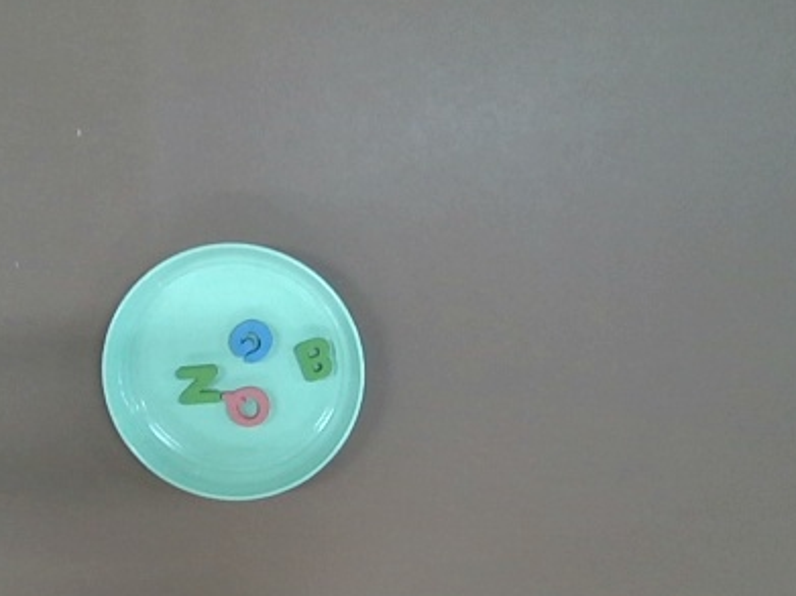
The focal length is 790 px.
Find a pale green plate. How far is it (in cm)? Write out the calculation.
Position in the image: (290, 371)
Edges: (102, 372), (363, 372)
Size in the image = 363 − 102 = 261 px
True size ≈ 19.7 cm
Distance from the camera = focal length × true size ÷ size in the image = 790 × 19.7 ÷ 261 = 59.6 cm
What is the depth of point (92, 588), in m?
0.663
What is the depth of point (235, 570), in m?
0.658
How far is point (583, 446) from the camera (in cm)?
63.2
